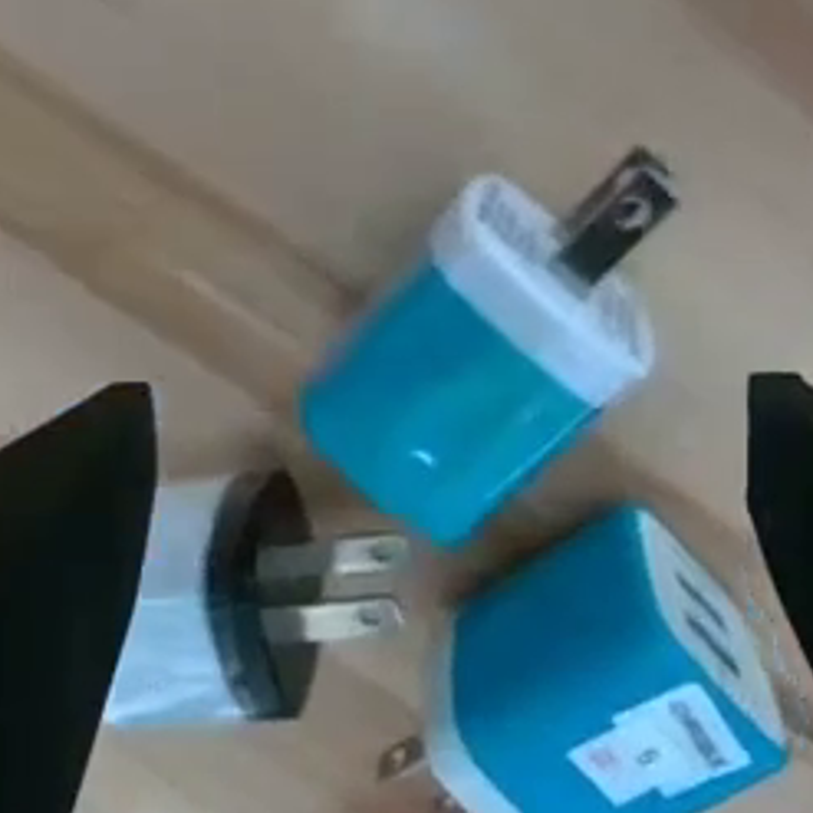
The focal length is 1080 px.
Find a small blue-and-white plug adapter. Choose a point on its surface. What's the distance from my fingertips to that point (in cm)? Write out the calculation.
Where the fingertips would meet: pixel (478, 436), depth ~ 10.9 cm
Small blue-and-white plug adapter: pixel (600, 712), depth ~ 13.2 cm
Forward = object depth - fingertip depth = 13.2 - 10.9 = 2.3 cm
Right of the fingertips ~ 1.8 cm
Down from the fingertips ~ 3.8 cm
Straight-line distance = sqrt(forward**2 + right**2 + down**2) = sqrt(2.3**2 + 1.8**2 + 3.8**2) = 4.8 cm
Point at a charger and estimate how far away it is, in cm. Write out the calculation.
Pixel: (235, 620)
Edges: (255, 475), (255, 719)
Span in the image = 719 - 475 = 244 px
Actual span ~ 3.2 cm
Distance from the camera = focal length * actual span / span in the image = 1080 * 3.2 / 244 = 14.2 cm
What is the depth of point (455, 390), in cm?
12.2
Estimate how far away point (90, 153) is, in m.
0.148
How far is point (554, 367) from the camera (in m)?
0.118
